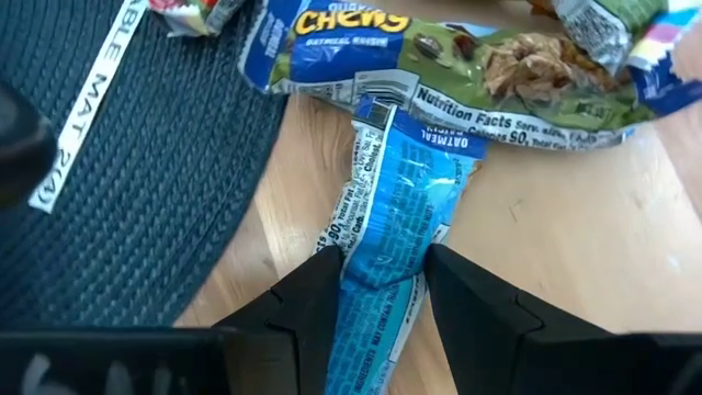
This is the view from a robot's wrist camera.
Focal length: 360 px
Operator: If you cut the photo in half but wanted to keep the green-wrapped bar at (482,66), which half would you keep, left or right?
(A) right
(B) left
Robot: A
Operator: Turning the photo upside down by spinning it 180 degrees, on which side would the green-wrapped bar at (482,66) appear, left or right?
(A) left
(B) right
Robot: A
